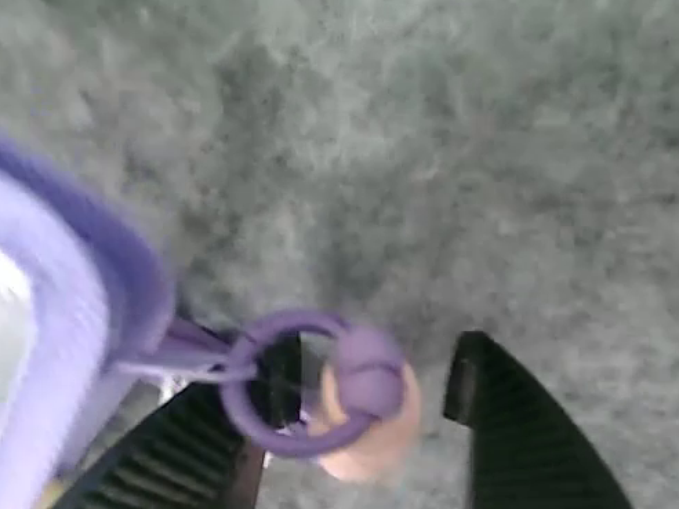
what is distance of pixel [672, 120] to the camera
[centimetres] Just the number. 9.8
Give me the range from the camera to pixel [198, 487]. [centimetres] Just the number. 8.9
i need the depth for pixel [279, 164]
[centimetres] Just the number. 11.1
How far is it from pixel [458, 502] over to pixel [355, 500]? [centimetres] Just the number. 2.6
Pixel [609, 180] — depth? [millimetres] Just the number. 105
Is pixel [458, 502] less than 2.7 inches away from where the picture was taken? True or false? False.
